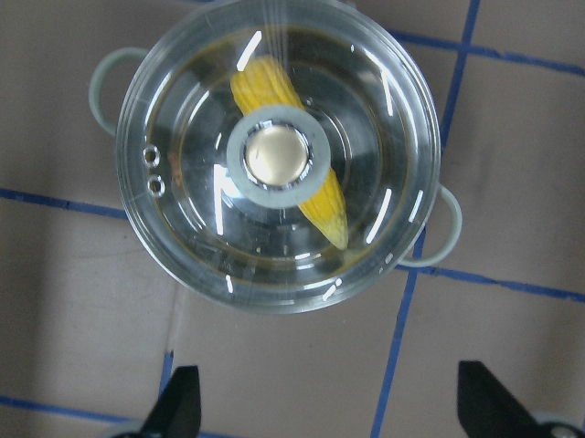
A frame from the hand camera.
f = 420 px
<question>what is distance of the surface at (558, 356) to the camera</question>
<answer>The surface at (558, 356) is at a depth of 47 cm.</answer>
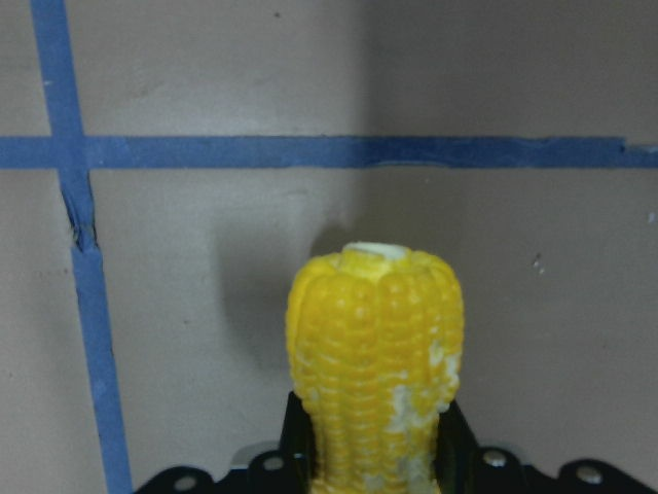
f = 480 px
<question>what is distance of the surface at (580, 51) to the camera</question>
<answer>The surface at (580, 51) is at a depth of 15 cm.</answer>
